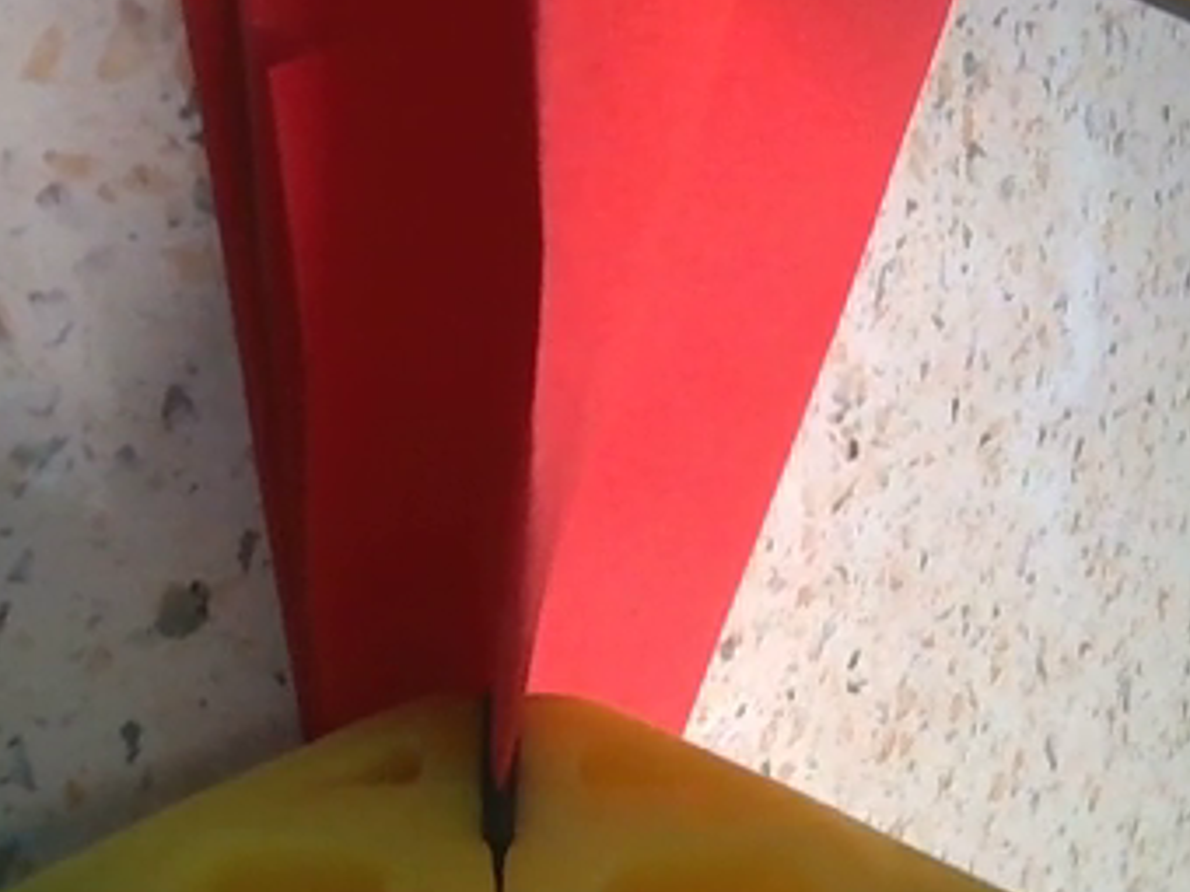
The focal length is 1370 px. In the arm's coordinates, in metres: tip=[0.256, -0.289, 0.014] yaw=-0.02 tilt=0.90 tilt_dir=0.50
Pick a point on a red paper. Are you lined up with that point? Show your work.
Red paper: at (488, 138)
Spot straight below the gripper: (443, 747)
Error right in the image ≈ -0.009 m (measured parallel to the ground, though from here the point appears right of the landing spot)
Error up in the image ≈ 0.043 m
Image right, in the arm's axes = (cos(yaw), sin(yaw)) = (cos(-0.02), sin(-0.02)) = (1.000, -0.020)
Image up, in the arm's axes = (-sin(yaw), cos(yaw)) = (0.020, 1.000)
Move = error right × image right + error up × image up = -0.009 × (1.000, -0.020) + 0.043 × (0.020, 1.000) = (-0.008, 0.043) m
New position = tip + move = (0.256, -0.289) + (-0.008, 0.043) = (0.248, -0.246) m
Distance to move = √((-0.008)² + 0.043²) = 0.044 m
Lined up (within 0.02 m)? 0.044 ≥ 0.02, so no
